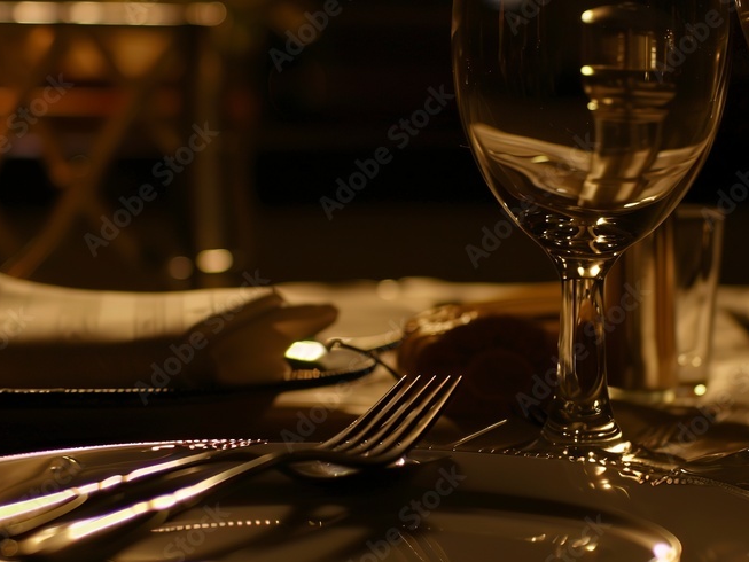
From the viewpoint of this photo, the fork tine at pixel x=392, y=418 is 49.2 cm away.
